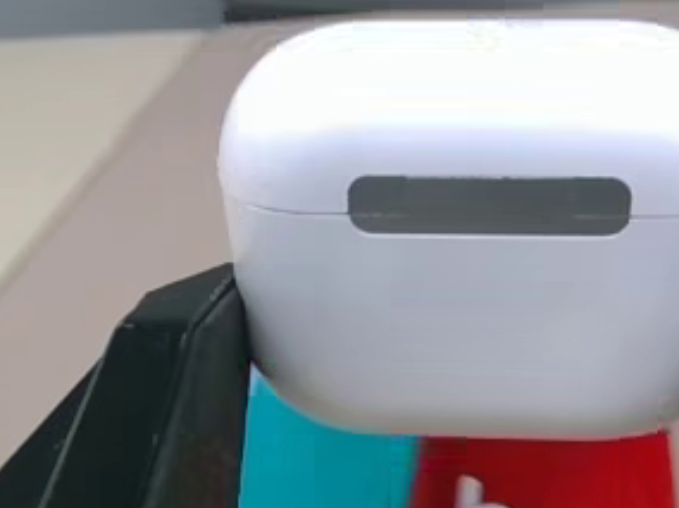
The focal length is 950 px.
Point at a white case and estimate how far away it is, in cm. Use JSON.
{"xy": [494, 218], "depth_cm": 8.2}
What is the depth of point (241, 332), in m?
0.10
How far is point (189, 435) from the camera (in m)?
0.07
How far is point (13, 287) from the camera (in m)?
0.43
